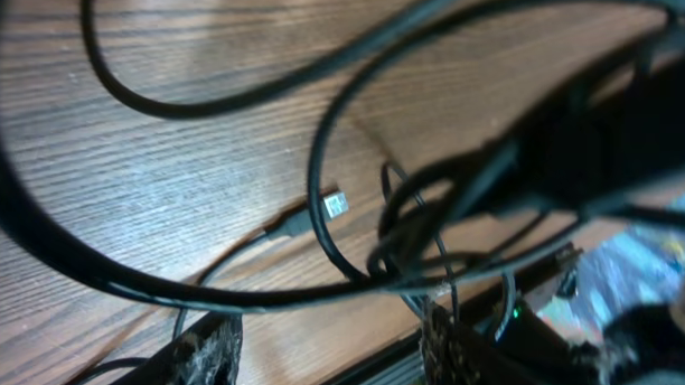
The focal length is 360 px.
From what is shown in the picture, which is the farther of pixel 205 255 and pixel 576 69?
pixel 576 69

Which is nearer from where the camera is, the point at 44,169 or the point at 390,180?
the point at 44,169

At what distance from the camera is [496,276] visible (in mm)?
409

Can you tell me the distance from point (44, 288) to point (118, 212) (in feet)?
0.16

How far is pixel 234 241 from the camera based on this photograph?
0.20m

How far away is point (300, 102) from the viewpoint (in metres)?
0.17

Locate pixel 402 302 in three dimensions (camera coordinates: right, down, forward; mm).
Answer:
(54, 100, 331)

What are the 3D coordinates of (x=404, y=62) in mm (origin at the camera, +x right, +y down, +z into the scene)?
(33, -69, 192)

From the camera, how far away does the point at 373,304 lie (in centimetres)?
30.8

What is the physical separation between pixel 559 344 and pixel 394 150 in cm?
29.3

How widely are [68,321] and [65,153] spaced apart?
0.296 ft

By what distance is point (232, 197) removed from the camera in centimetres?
18.3

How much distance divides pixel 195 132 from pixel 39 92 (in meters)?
0.05

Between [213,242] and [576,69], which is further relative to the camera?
[576,69]

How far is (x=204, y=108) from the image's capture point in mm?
153

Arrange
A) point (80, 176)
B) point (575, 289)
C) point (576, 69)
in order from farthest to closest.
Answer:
point (575, 289) > point (576, 69) > point (80, 176)

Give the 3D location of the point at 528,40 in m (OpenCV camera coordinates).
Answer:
(0.120, -0.097, 0.233)

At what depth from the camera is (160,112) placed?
0.14 metres

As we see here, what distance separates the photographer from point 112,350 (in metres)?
0.20

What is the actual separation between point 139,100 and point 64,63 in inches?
0.99

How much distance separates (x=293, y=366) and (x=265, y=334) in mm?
60

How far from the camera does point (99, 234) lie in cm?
15.8

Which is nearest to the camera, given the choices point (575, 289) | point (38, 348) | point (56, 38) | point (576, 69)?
point (56, 38)
